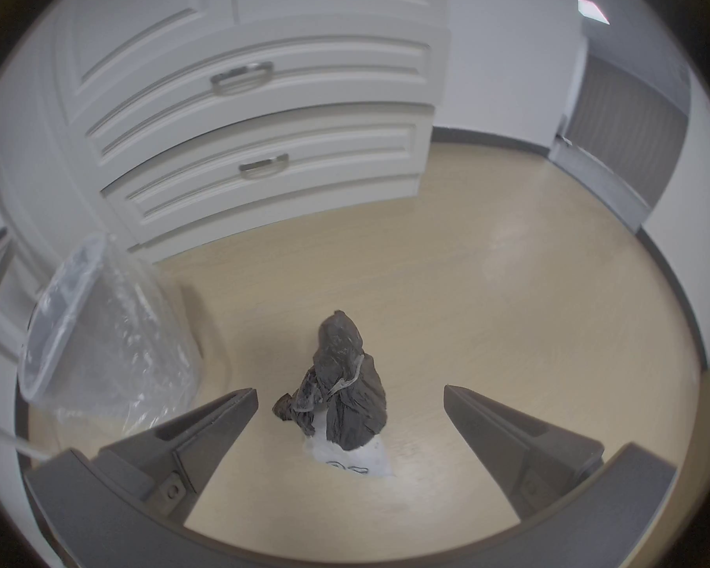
How far away does the point at (386,103) sit from the point where this was shot in centimetres? Answer in JSON. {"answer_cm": 33.8}
The point at (328,466) further away than the point at (178,188)? Answer in JSON. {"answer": false}
Calculate the distance from the point at (395,453) to the point at (323,190). (in centimetres) Answer in JSON. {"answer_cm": 54.2}
What's the distance from my viewpoint to the point at (323,190) in centimetres? Answer in JSON. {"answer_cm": 47.8}
How far away from the viewer does the point at (442,299) sit in centimetres? Answer in JSON. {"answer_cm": 36.3}
Tell me the distance from the viewpoint to the point at (395,453). (in centimetres) Answer in JSON. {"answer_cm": 21.7}
Report the depth value at the point at (196,342). (in centimetres) Answer in JSON. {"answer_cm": 31.1}
In the actual world, the point at (386,103) is how far from the point at (442,299) in centimetres? Answer in JSON. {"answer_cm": 41.3}
